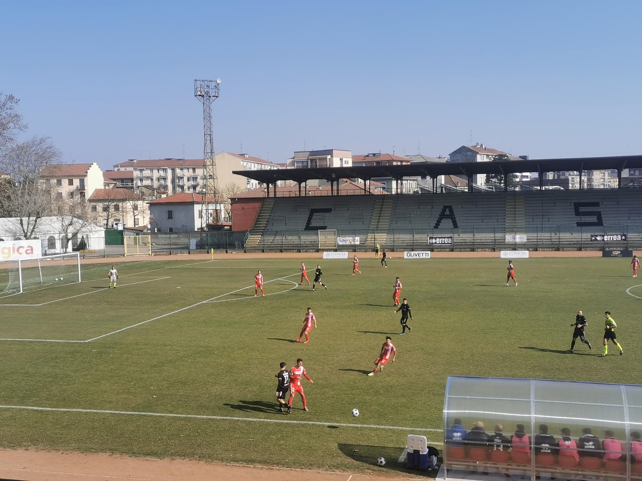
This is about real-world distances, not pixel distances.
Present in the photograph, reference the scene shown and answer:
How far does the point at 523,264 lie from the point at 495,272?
6.87 metres

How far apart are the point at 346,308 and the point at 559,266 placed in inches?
1021

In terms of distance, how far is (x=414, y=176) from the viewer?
75.2 m

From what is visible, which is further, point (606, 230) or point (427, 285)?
point (606, 230)

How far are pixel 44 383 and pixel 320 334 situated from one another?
1123cm

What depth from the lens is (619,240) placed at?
60.8 m

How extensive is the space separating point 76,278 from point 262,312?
83.8ft

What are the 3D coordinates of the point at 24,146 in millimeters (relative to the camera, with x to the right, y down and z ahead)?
(-42069, -13328, 78938)

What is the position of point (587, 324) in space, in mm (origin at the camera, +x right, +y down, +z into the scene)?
(11860, 3730, 24766)

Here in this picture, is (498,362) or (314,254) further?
(314,254)

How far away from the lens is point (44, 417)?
16328 mm

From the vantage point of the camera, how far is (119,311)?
3244 cm

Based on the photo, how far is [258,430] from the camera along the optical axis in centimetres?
1505

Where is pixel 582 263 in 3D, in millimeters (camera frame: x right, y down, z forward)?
(23959, 2075, 51000)

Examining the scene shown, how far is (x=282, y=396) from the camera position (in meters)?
16.3

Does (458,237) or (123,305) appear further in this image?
(458,237)

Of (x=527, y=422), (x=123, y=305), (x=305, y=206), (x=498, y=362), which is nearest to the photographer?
(x=527, y=422)

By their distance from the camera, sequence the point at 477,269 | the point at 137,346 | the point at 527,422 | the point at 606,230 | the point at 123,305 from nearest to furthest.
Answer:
1. the point at 527,422
2. the point at 137,346
3. the point at 123,305
4. the point at 477,269
5. the point at 606,230

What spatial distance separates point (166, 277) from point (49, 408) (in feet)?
103

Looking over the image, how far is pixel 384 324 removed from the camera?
27.0 m

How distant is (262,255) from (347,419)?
54.0 metres

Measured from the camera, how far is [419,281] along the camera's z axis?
41.4 metres

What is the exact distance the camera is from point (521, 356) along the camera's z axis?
808 inches
